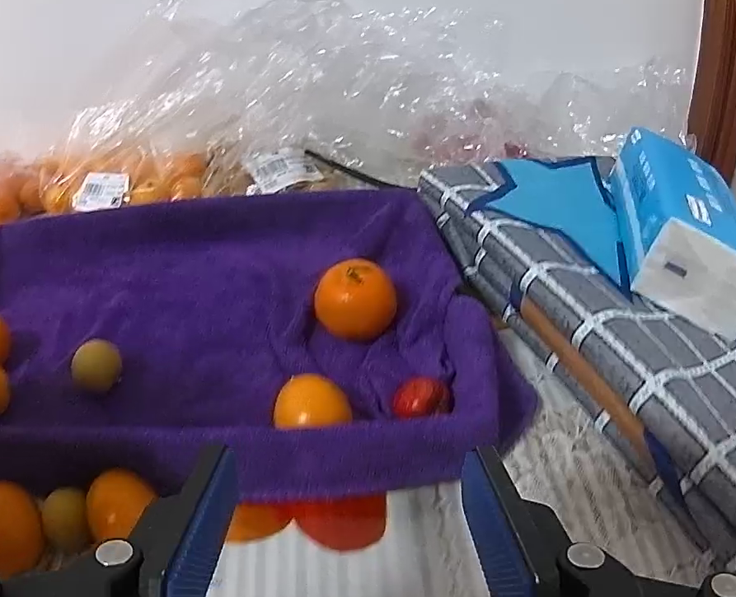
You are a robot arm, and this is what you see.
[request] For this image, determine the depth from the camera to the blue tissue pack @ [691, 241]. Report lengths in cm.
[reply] 23.6
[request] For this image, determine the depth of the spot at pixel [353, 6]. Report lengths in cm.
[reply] 42.2
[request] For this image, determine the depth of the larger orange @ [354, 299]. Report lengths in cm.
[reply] 25.2
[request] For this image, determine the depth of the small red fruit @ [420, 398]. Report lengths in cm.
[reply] 21.3
